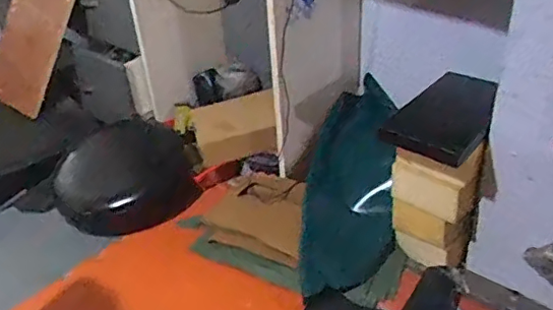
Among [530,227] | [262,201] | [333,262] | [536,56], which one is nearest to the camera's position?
[536,56]

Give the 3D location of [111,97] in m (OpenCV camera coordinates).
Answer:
(-0.464, -0.163, 1.632)

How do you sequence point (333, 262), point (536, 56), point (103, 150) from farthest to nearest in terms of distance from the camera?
point (103, 150), point (333, 262), point (536, 56)

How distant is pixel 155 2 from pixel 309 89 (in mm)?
487

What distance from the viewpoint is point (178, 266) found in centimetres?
122.0

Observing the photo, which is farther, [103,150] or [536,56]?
[103,150]

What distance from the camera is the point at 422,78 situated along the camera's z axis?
1.339 meters

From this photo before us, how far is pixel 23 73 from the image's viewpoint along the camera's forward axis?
1631 millimetres

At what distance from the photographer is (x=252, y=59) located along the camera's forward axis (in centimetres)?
150.0

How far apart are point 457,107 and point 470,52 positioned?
155 mm

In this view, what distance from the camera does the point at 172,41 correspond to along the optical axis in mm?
1535

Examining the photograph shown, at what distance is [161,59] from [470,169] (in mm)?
889

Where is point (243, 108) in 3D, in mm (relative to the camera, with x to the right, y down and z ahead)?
(-83, -119, 1462)

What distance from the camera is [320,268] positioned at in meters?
1.165

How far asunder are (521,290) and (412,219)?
0.817 ft

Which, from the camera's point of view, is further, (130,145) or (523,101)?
(130,145)

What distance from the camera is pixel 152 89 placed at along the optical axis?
5.234ft

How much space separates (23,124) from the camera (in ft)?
5.315

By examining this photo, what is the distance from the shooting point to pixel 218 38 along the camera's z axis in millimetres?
1586

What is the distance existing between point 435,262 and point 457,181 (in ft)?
0.651

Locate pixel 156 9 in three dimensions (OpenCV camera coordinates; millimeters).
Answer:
(-305, -368, 1472)

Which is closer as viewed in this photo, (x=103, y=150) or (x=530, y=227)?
(x=530, y=227)

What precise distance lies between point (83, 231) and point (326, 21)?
0.742 meters
